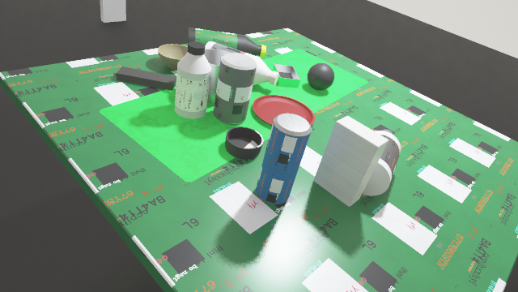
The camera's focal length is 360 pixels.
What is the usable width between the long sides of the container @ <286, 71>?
Approx. 1.9 in
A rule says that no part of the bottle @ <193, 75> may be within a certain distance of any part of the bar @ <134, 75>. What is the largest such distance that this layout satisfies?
Approx. 1.9 in
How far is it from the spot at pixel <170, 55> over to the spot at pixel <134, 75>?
Approx. 5.6 in
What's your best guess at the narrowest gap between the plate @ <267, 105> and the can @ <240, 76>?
Approx. 0.7 in
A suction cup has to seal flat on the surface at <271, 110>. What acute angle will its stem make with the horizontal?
Approx. 90°
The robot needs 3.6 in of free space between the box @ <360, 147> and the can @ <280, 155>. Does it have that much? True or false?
False
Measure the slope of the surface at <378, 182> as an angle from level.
Approx. 90°
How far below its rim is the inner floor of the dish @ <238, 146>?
Approx. 0.8 in
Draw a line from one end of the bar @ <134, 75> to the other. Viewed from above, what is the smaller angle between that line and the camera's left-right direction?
Approx. 2°
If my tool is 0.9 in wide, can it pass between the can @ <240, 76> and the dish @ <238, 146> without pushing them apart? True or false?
True
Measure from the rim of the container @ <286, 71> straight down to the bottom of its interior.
Approx. 0.8 in
